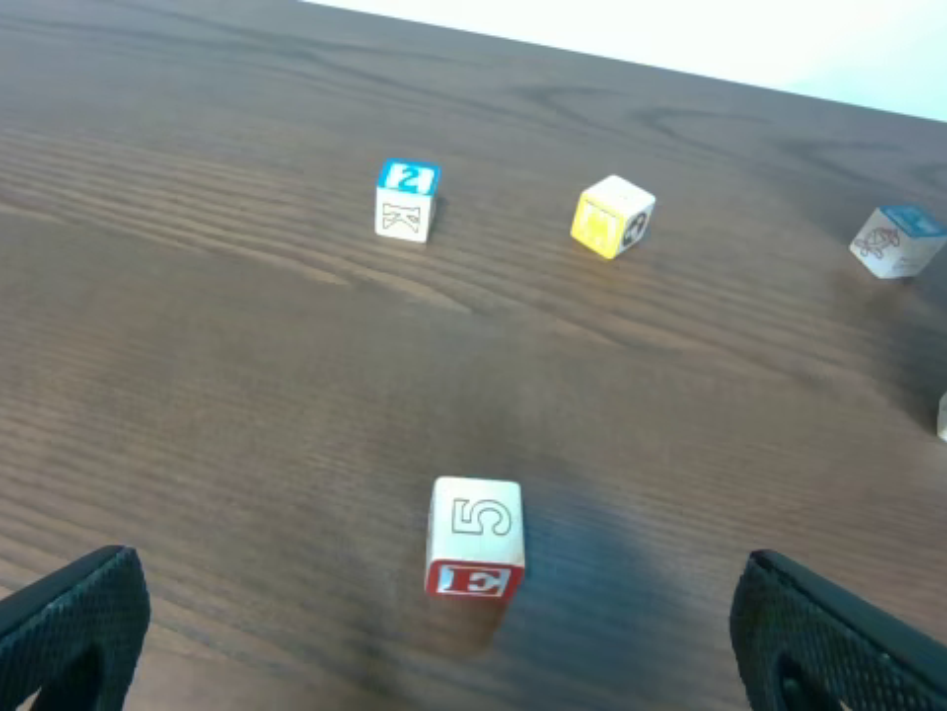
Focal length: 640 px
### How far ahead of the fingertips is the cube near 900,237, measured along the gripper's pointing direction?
About 276 mm

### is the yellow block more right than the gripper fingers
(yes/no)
Yes

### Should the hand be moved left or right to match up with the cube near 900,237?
Right

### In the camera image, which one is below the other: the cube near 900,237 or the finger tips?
The finger tips

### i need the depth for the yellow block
About 349 mm

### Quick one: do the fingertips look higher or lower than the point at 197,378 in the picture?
Lower

